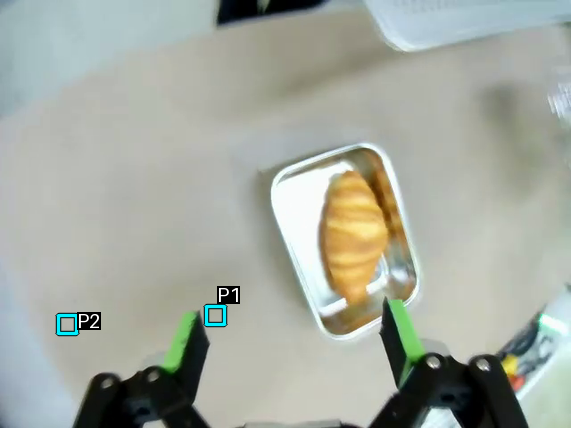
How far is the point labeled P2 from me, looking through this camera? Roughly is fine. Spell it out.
Two hundred eighty-six millimetres.
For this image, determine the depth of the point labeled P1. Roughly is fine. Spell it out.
Three hundred thirty-four millimetres.
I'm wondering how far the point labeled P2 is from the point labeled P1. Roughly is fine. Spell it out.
One hundred seventy-three millimetres.
